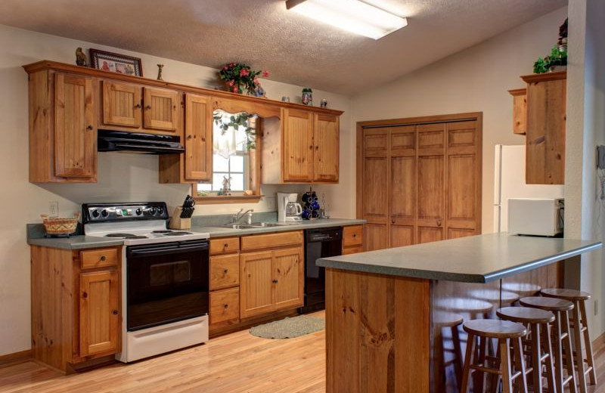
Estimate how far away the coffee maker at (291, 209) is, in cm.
556.6
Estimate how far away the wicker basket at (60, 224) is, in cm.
377.7
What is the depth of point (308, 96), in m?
5.766
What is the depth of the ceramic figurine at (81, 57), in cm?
380.3
